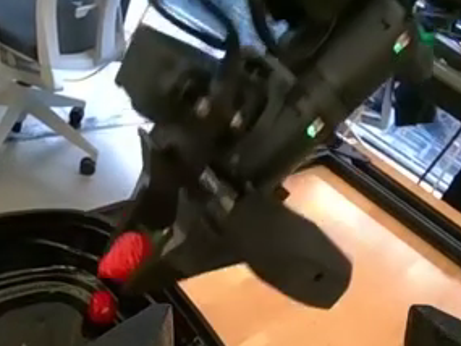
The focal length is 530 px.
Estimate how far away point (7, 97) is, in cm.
199.6
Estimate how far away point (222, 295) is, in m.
0.461
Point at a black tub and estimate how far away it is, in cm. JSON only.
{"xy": [5, 282], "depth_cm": 35.2}
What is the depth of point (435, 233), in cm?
71.0
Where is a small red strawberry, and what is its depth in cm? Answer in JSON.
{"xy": [131, 248], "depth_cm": 31.0}
